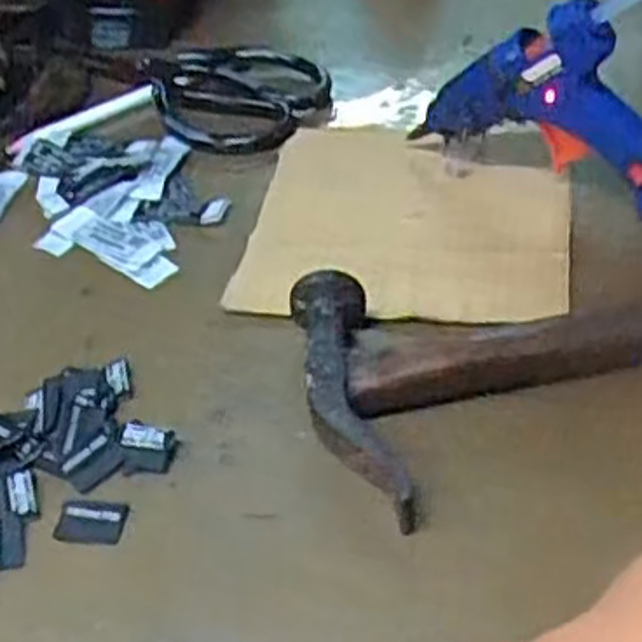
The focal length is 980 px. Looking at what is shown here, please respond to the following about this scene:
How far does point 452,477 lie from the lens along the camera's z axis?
372 mm

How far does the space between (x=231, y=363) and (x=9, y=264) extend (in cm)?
15.2

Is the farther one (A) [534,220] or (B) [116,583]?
(A) [534,220]

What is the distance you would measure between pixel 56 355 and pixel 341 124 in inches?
9.13

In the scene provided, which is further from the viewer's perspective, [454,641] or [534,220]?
[534,220]

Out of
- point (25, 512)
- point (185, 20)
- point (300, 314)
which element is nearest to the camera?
point (25, 512)

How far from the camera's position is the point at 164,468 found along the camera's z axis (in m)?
0.387

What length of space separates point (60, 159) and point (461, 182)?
0.230 m

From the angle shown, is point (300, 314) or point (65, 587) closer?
point (65, 587)

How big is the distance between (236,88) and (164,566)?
1.136 ft

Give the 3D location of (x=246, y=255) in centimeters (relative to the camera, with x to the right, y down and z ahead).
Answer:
(-3.7, -3.2, 48.7)

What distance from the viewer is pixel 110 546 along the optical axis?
36.0 centimetres

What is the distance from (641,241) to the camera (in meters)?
0.478

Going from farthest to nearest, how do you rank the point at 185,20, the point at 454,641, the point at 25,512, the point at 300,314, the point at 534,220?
the point at 185,20 > the point at 534,220 > the point at 300,314 > the point at 25,512 > the point at 454,641

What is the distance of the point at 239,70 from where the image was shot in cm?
62.3

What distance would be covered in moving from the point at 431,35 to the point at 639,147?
43.5cm

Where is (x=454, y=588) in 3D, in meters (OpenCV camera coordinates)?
(0.047, 0.095, 0.339)

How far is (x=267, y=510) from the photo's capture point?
0.366 m

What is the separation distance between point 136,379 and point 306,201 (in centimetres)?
14.2

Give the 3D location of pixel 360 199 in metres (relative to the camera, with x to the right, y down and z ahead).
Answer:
(0.020, -0.063, 0.520)

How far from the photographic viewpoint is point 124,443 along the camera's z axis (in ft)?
1.292

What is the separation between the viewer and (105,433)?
399 mm

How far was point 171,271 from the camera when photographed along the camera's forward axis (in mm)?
487
